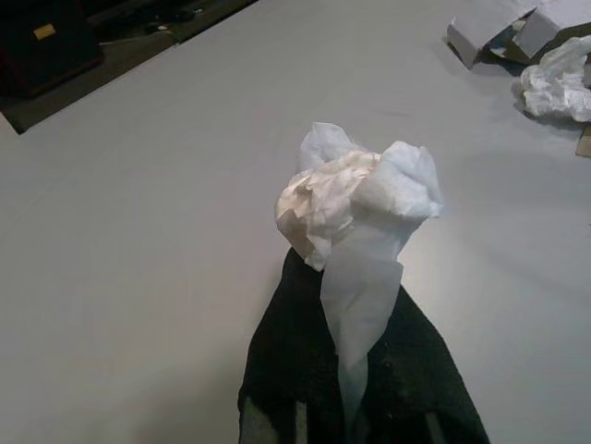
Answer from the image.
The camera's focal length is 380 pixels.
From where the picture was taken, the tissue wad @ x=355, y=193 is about 70 mm away.
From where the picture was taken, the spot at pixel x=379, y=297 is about 65 mm away.
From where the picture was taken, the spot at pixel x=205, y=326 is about 201 mm away.
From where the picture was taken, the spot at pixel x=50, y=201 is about 327 mm away.
